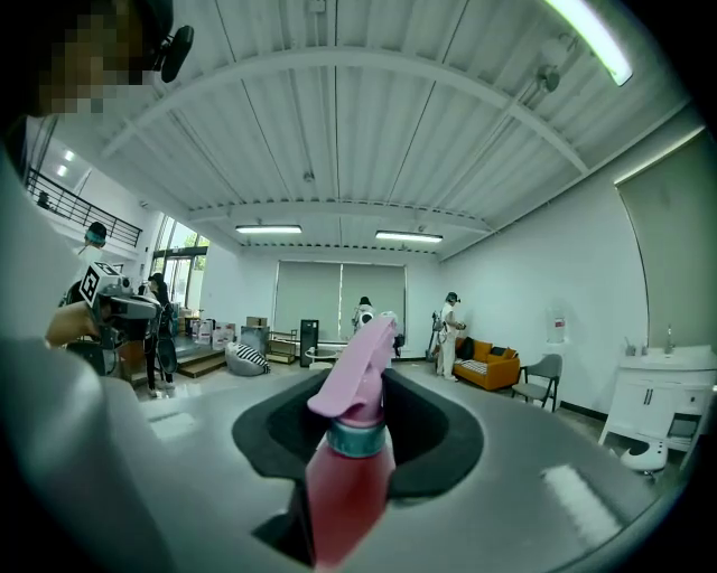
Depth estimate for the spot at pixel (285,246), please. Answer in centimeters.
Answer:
About 453.4 centimeters.
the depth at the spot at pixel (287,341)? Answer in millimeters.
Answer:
About 3967 millimeters.
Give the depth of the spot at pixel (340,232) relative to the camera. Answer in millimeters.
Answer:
About 3707 millimeters.
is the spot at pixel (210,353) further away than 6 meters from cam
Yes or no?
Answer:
No.
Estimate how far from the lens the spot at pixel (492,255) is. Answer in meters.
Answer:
About 2.847 meters.
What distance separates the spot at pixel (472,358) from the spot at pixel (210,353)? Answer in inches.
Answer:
About 220.4 inches.
